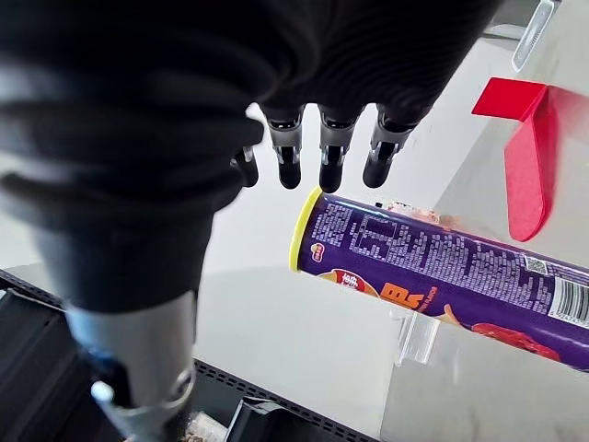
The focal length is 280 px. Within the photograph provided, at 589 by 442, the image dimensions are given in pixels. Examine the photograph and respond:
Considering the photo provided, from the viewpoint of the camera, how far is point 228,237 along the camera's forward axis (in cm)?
75.6

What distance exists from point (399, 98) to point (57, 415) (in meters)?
0.794

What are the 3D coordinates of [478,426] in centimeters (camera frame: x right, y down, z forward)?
(18.5, 19.1, 26.9)

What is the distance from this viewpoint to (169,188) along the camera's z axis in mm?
52

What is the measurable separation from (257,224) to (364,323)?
0.363 meters

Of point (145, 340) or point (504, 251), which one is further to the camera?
point (504, 251)

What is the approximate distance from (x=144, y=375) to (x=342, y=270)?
0.128 metres

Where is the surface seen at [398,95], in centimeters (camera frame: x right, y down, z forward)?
(3.1, -3.8, 7.9)

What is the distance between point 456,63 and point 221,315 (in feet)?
2.343

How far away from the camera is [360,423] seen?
1.919 feet

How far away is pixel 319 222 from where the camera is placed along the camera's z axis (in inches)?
6.81

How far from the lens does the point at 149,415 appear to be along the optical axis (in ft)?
0.230

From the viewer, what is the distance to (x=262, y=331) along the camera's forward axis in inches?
26.55

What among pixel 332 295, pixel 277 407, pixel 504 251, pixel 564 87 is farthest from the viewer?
pixel 332 295

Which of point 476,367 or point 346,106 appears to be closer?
point 346,106

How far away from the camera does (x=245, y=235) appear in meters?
0.747

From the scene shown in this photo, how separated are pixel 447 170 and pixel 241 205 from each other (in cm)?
59.2

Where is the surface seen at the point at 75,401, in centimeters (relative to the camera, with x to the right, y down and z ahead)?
(-45.0, 36.3, 58.5)

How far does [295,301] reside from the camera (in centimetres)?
67.7

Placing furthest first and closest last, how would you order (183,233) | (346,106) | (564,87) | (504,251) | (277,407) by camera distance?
(277,407) → (564,87) → (504,251) → (346,106) → (183,233)

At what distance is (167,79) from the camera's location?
43mm

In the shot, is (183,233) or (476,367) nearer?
(183,233)

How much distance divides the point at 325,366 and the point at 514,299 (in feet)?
1.795
